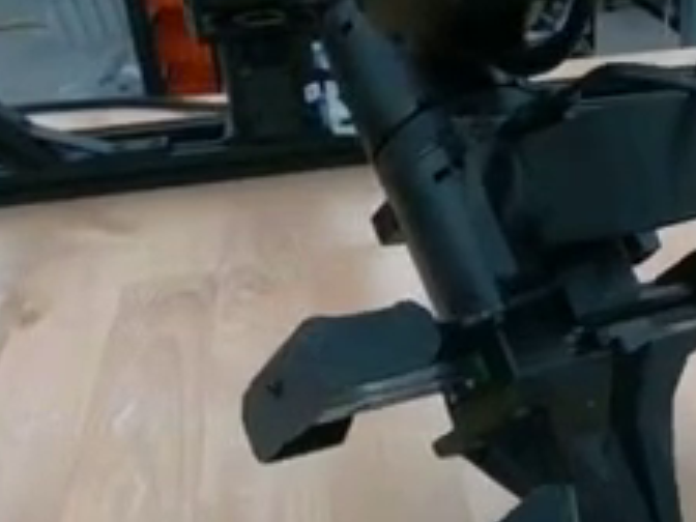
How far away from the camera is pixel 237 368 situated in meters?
0.46

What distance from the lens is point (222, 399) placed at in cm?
43.7

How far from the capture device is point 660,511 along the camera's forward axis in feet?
0.89

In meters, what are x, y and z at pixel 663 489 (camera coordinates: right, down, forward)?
(0.090, 0.065, 0.273)

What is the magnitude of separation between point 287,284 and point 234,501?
0.569 feet

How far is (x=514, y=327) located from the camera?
262 millimetres

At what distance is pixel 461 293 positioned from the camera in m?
0.27

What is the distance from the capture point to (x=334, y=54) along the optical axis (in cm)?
30.0

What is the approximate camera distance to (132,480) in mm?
394

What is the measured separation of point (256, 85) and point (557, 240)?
0.41 meters

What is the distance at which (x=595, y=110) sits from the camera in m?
0.25

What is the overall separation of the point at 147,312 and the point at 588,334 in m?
0.30

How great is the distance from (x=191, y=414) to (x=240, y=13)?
0.28 m

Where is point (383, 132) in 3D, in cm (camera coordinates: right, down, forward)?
(1.1, -3.5, 28.7)

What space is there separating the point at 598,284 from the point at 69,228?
0.42 meters

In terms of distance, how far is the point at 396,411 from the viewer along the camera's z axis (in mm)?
407

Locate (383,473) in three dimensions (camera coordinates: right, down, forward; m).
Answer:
(0.014, 0.079, 0.372)

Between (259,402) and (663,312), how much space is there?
0.12 meters
